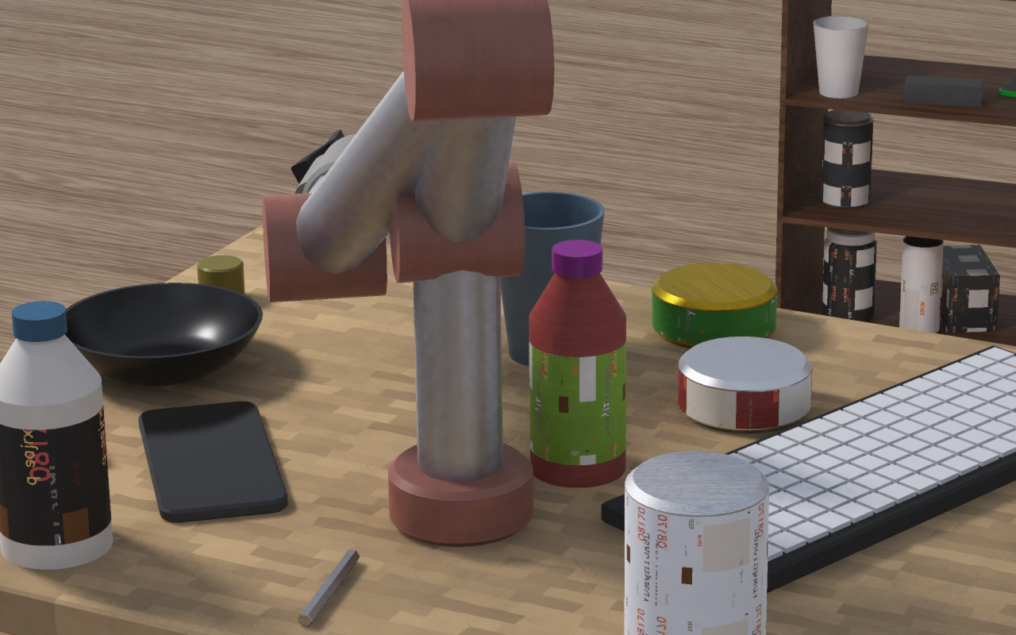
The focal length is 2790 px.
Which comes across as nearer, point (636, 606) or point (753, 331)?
point (636, 606)

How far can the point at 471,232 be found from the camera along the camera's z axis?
1541 millimetres

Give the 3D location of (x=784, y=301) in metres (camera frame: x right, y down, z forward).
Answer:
(0.372, -0.022, 3.753)

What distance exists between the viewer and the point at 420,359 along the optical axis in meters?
1.595

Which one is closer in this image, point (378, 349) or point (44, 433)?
point (44, 433)

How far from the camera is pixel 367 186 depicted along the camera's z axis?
154.6 centimetres

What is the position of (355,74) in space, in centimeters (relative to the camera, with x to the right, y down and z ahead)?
(-30.1, -48.0, 550.4)

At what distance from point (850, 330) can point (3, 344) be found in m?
2.483

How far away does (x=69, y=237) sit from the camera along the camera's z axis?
15.199 ft

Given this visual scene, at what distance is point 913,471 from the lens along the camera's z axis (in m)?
1.661

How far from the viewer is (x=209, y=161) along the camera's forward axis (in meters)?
5.001

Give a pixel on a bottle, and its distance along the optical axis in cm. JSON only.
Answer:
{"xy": [51, 447], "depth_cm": 156.1}

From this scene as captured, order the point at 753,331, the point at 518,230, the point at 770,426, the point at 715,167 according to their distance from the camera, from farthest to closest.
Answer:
the point at 715,167 → the point at 753,331 → the point at 770,426 → the point at 518,230

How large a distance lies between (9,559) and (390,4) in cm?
446.9

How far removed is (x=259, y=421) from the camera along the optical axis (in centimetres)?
176.2

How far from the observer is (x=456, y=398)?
1.591 m

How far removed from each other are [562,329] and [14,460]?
1.075 ft

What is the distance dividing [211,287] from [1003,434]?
55.1cm
